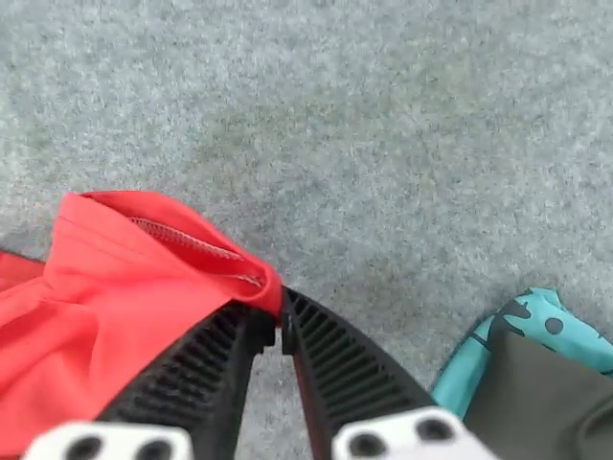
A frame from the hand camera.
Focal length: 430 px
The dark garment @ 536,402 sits 23.4cm from the camera.
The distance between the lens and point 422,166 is 26.3cm.
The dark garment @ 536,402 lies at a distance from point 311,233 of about 15.2cm.
